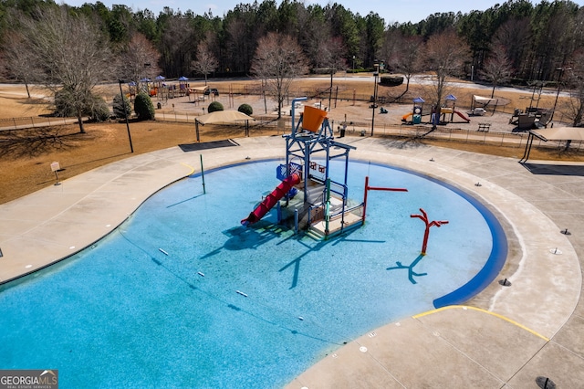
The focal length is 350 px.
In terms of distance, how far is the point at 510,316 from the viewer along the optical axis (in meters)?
13.6

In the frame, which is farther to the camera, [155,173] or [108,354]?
[155,173]

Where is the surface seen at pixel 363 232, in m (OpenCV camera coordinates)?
(4.25, 2.24, 20.48)

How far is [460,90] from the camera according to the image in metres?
70.5

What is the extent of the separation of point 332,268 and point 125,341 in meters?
9.51

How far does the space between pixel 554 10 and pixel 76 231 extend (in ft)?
343

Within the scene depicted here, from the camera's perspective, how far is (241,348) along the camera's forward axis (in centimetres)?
1270

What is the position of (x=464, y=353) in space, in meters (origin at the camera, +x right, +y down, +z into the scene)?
(5.92, 5.48, 11.90)

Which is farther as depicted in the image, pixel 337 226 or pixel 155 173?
pixel 155 173

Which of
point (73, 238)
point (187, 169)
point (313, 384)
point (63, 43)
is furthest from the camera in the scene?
point (63, 43)

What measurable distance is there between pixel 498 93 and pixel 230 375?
76.8 meters

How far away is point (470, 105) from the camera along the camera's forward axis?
61281 millimetres

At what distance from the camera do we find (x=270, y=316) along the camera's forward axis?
1416 cm

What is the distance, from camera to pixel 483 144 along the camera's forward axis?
1425 inches

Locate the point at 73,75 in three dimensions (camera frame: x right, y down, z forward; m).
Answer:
(-22.92, -12.49, 36.25)

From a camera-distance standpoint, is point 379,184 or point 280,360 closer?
point 280,360

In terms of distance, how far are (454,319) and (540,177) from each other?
20124 millimetres

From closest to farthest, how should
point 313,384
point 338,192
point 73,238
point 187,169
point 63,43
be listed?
point 313,384 < point 73,238 < point 338,192 < point 187,169 < point 63,43

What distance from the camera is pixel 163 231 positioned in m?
20.5

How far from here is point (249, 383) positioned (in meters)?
11.3

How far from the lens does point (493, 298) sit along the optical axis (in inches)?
580

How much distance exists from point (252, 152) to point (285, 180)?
45.4 ft

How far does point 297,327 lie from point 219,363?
3220mm
